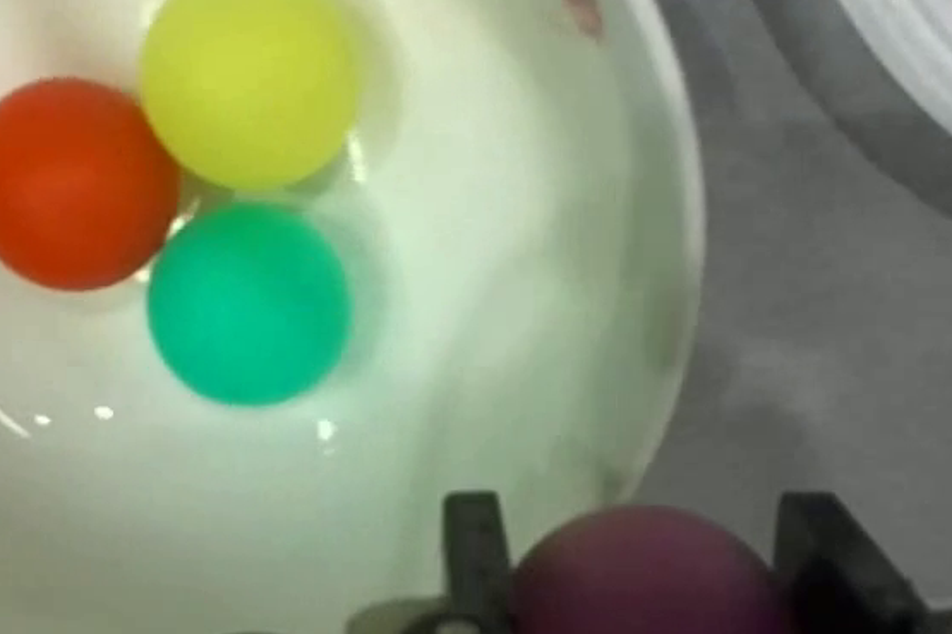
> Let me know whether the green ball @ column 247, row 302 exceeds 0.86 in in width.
yes
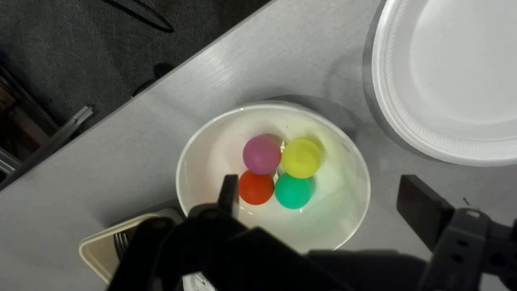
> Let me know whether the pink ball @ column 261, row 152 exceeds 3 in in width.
no
